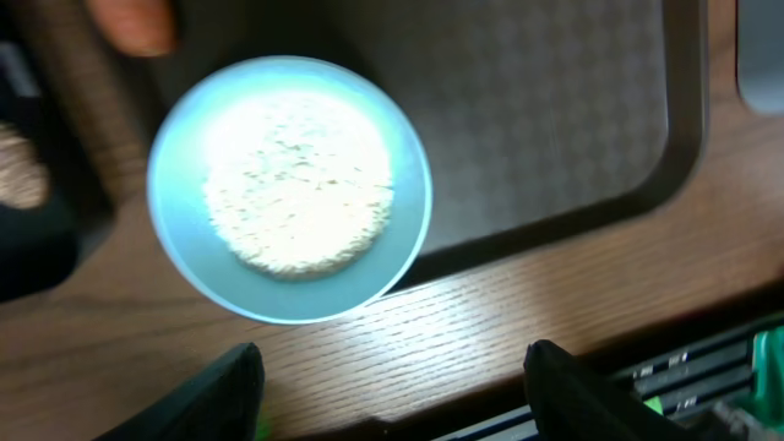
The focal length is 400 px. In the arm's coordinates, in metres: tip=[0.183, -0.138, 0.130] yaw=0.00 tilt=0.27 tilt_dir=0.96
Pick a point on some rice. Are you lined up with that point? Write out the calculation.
Rice: pixel (298, 185)
Spot straight below the gripper: (357, 229)
Gap right in the picture ≈ -0.031 m
Gap up in the picture ≈ 0.024 m
Picture right, in the arm's axes = (cos(yaw), sin(yaw)) = (cos(0.00), sin(0.00)) = (1.000, 0.000)
Picture up, in the arm's axes = (-sin(yaw), cos(yaw)) = (0.000, 1.000)
Move = gap right × picture right + gap up × picture up = -0.031 × (1.000, 0.000) + 0.024 × (0.000, 1.000) = (-0.031, 0.024) m
Target = tip + move = (0.183, -0.138) + (-0.031, 0.024) = (0.152, -0.114) m
Length of the move = √((-0.031)² + 0.024²) = 0.039 m
Lined up (within 0.02 m)? 0.039 ≥ 0.02, so no
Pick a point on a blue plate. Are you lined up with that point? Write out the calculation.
Blue plate: pixel (273, 300)
Spot straight below the gripper: (357, 229)
Gap right in the picture ≈ -0.044 m
Gap up in the picture ≈ -0.031 m
Picture right, in the arm's axes = (cos(yaw), sin(yaw)) = (cos(0.00), sin(0.00)) = (1.000, 0.000)
Picture up, in the arm's axes = (-sin(yaw), cos(yaw)) = (0.000, 1.000)
Move = gap right × picture right + gap up × picture up = -0.044 × (1.000, 0.000) + (-0.031) × (0.000, 1.000) = (-0.044, -0.031) m
Target = tip + move = (0.183, -0.138) + (-0.044, -0.031) = (0.139, -0.169) m
Length of the move = √((-0.044)² + (-0.031)²) = 0.054 m
Lined up (within 0.02 m)? 0.054 ≥ 0.02, so no
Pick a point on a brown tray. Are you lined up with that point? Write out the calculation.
Brown tray: pixel (545, 87)
Spot straight below the gripper: (357, 229)
Gap right in the picture ≈ 0.107 m
Gap up in the picture ≈ 0.076 m
Picture right, in the arm's axes = (cos(yaw), sin(yaw)) = (cos(0.00), sin(0.00)) = (1.000, 0.000)
Picture up, in the arm's axes = (-sin(yaw), cos(yaw)) = (0.000, 1.000)
Move = gap right × picture right + gap up × picture up = 0.107 × (1.000, 0.000) + 0.076 × (0.000, 1.000) = (0.107, 0.076) m
Target = tip + move = (0.183, -0.138) + (0.107, 0.076) = (0.290, -0.062) m
Length of the move = √(0.107² + 0.076²) = 0.131 m
Lined up (within 0.02 m)? 0.131 ≥ 0.02, so no
